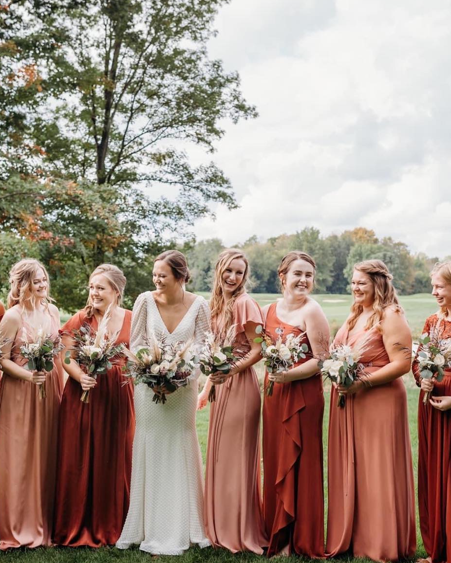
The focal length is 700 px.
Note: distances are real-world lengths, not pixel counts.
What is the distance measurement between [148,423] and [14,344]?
4.59ft

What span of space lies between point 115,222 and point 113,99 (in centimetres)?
769

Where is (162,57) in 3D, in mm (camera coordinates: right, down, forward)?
(-1929, -6878, 20983)

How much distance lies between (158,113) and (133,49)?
2100 mm

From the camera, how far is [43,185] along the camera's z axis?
14.9 m

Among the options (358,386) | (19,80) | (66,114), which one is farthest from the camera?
(66,114)

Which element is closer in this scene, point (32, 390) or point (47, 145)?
point (32, 390)

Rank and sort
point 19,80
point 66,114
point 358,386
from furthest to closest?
point 66,114 > point 19,80 > point 358,386

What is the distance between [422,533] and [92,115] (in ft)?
58.2

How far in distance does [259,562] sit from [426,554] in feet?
4.83

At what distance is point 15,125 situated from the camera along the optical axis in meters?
17.0

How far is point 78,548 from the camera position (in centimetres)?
629

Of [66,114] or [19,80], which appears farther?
[66,114]

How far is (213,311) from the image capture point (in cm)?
653

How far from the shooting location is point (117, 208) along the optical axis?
15694 millimetres

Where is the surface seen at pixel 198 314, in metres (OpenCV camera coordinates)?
(-0.25, 0.29, 6.35)

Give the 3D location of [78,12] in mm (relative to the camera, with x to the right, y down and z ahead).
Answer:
(-4088, -7506, 18879)

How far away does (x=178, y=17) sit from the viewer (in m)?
21.1

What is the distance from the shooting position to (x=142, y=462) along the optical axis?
20.7 feet

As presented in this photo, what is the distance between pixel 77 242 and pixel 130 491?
31.1 ft

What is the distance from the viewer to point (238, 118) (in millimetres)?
21605

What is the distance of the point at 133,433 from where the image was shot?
6748mm
